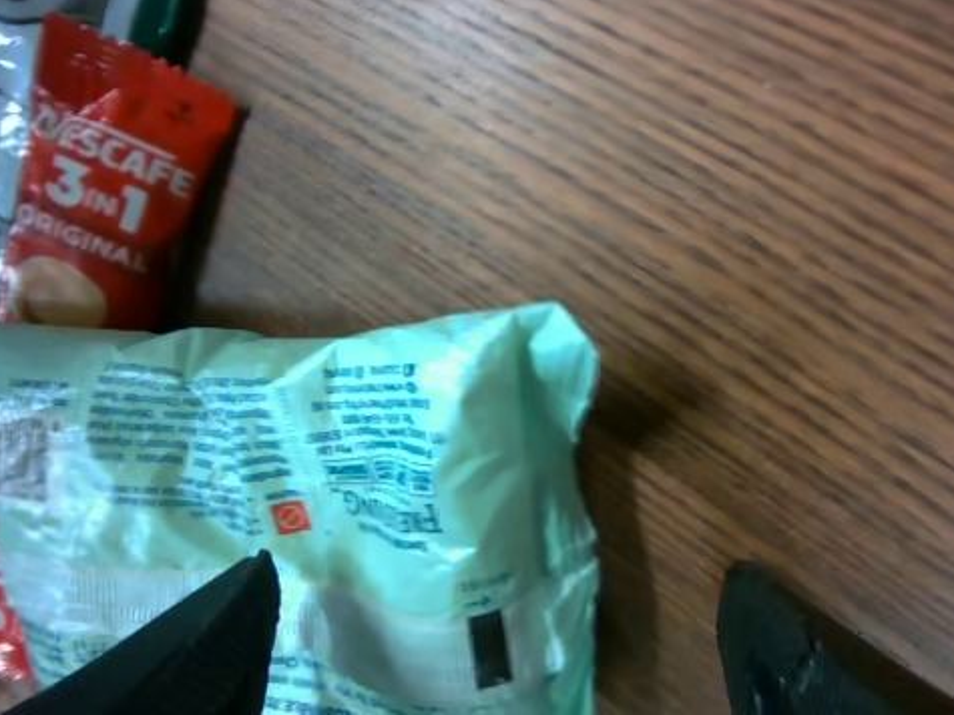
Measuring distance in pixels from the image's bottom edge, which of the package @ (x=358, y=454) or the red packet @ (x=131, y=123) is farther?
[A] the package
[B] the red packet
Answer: B
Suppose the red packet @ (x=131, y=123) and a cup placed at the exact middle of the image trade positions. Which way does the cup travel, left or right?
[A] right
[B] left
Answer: B
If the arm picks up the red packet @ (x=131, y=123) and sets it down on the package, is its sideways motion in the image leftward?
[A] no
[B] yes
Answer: A
